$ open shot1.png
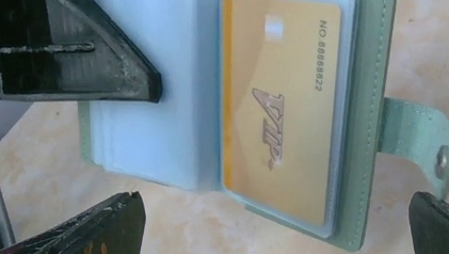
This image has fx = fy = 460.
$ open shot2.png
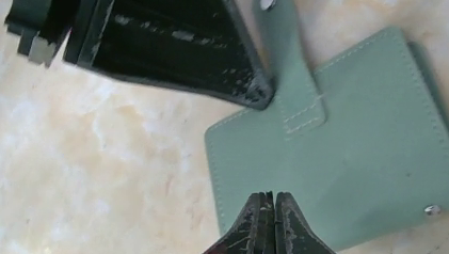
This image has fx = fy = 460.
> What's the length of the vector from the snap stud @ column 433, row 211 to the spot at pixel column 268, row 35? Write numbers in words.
Eleven centimetres
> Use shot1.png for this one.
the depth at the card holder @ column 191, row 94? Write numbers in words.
Twenty centimetres
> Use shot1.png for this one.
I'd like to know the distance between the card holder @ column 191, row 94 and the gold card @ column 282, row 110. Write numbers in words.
Four centimetres
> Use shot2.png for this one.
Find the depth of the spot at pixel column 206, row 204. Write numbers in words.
Twenty-four centimetres
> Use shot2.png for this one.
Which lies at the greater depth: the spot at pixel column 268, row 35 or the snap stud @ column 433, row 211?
The spot at pixel column 268, row 35
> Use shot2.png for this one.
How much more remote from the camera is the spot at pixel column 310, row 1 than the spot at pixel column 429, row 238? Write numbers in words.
Five centimetres
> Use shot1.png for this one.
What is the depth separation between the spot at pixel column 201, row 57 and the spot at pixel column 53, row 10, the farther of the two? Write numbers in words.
Three centimetres
